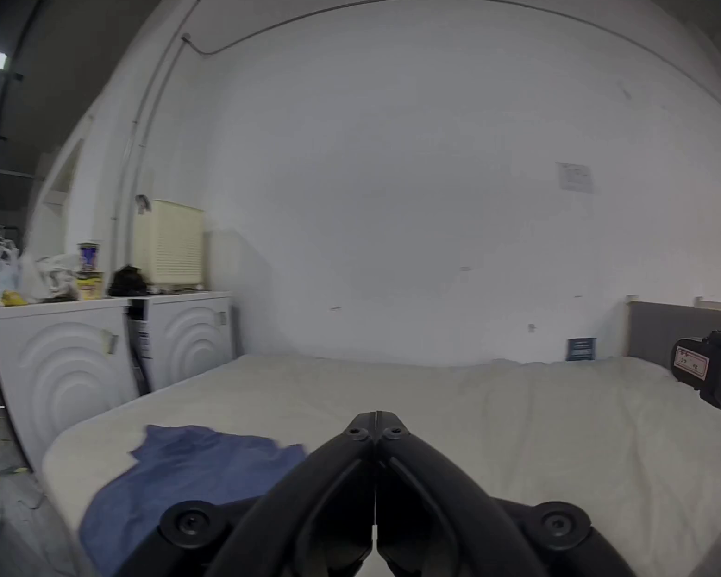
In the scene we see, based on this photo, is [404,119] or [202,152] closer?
[404,119]

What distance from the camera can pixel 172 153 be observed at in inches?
64.68

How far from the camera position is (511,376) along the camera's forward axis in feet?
2.943

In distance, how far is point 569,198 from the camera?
40.48 inches

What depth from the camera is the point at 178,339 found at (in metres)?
0.981

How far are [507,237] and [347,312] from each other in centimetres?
87.6

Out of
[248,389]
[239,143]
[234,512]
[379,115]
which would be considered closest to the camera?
[234,512]

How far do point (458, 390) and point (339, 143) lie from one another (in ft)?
4.417

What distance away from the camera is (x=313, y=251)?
1.376 m

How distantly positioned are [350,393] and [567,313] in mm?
1103

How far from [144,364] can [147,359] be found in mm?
38

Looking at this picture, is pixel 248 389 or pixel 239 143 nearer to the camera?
pixel 248 389

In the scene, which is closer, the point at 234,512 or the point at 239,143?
the point at 234,512

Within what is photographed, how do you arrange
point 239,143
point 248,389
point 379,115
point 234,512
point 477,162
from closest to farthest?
point 234,512, point 248,389, point 477,162, point 379,115, point 239,143

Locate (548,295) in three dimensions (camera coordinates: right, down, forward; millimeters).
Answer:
(909, 25, 1071)

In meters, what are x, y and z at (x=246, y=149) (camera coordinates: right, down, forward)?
(-0.762, -0.921, 1.499)

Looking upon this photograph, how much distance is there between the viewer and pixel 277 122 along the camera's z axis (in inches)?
56.66

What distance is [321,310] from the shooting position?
53.85 inches

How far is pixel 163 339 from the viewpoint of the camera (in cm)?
89.7

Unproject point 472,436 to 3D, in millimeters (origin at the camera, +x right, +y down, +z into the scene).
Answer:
(267, 356, 529)

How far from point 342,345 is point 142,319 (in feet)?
3.131

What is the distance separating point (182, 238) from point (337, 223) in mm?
888

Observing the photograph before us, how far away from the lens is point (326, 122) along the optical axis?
135.3 centimetres
